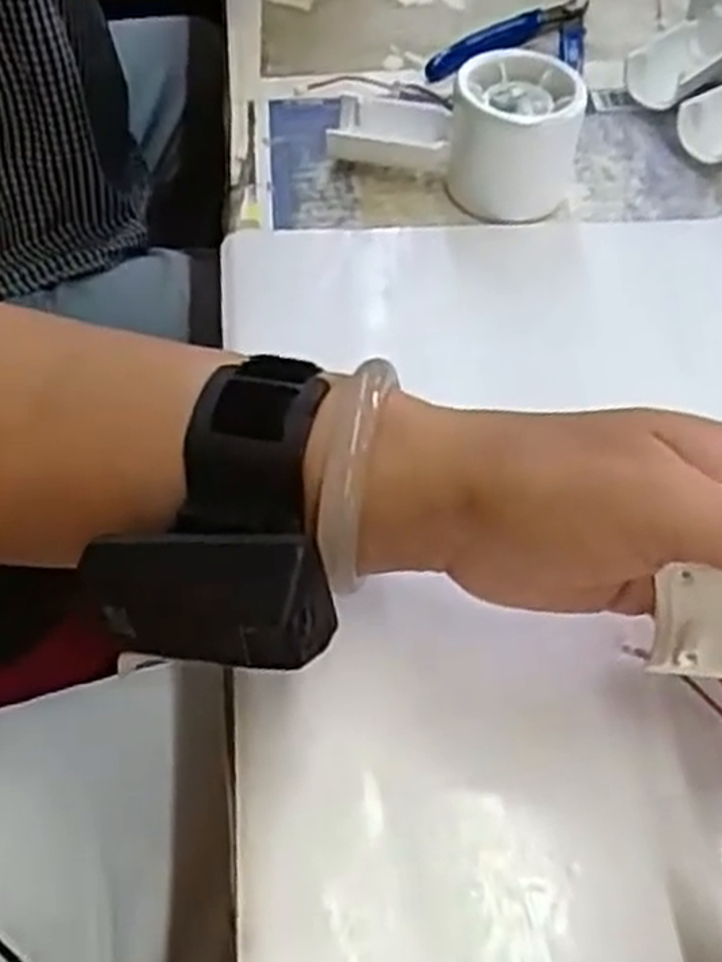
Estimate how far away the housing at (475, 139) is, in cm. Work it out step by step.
Endpoints: (328, 133), (581, 131)
Real size ≈ 11.7 cm
Size in the image = √((581 - 328)² + (133 - 131)²) = 253 px
Focal length ≈ 1040 px
Distance = focal length × real size / size in the image = 1040 × 11.7 / 253 = 48.1 cm
